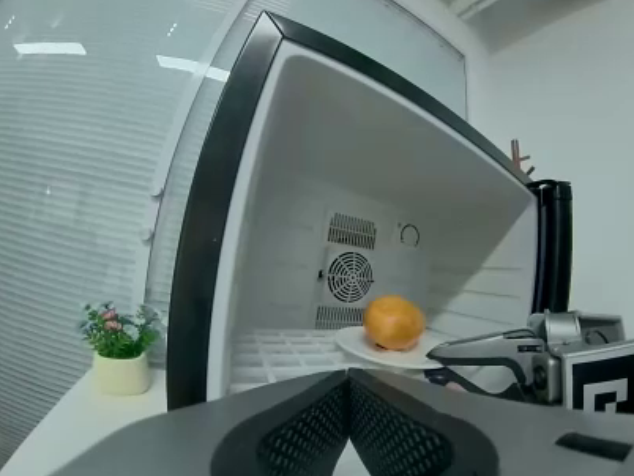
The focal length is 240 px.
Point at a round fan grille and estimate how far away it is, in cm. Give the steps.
Location: (347, 276)
Endpoints: (350, 252), (350, 301)
Size in pixels = 301 − 252 = 49 px
Actual size ≈ 7.9 cm
Distance from the camera = focal length × actual size / size in pixels = 240 × 7.9 / 49 = 38.7 cm
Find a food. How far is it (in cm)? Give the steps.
Location: (393, 322)
Endpoints: (367, 306), (417, 339)
Size in pixels = √((417 − 367)² + (339 − 306)²) = 60 px
Actual size ≈ 6.7 cm
Distance from the camera = focal length × actual size / size in pixels = 240 × 6.7 / 60 = 26.8 cm
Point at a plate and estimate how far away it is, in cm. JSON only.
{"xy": [352, 339], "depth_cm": 25.9}
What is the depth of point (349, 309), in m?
0.378
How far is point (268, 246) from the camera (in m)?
0.325
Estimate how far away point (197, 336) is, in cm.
10.5
